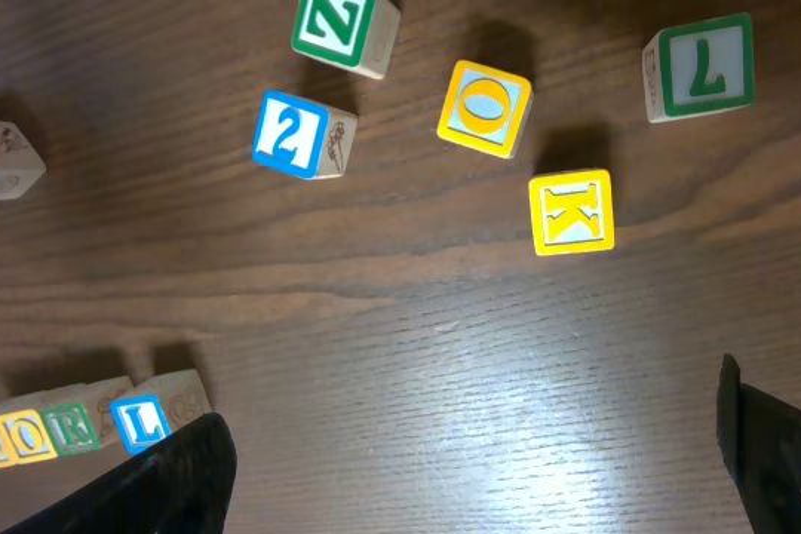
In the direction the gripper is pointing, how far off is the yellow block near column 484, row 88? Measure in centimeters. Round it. 12 cm.
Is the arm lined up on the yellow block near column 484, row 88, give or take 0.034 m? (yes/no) No.
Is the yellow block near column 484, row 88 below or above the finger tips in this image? Above.
